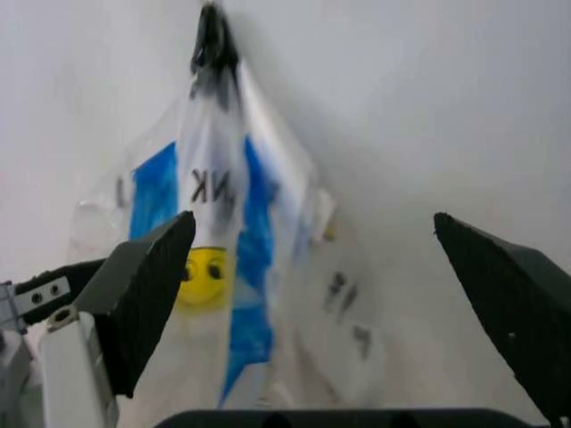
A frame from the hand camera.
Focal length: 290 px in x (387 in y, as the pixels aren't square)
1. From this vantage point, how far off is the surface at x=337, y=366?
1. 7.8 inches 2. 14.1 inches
2
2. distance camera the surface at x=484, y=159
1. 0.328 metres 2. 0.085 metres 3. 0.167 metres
1
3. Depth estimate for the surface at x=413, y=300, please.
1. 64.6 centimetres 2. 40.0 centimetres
2
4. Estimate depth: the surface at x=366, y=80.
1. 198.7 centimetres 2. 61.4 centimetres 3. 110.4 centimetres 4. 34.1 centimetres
4
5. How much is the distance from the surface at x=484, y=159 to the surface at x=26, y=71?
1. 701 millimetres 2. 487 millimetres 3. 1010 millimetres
1
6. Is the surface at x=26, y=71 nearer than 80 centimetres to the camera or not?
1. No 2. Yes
2
